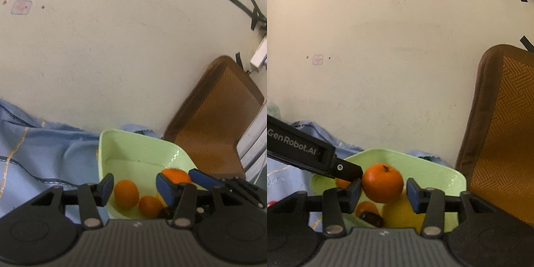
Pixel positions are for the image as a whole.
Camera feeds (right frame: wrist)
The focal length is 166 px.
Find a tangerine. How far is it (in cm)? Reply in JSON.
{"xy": [383, 183], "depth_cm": 13.0}
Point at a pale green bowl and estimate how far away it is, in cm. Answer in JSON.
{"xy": [451, 178], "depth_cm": 23.7}
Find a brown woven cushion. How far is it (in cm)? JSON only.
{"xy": [520, 137], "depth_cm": 21.0}
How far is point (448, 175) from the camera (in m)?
0.242
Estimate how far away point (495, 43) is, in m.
0.194
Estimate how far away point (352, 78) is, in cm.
32.1
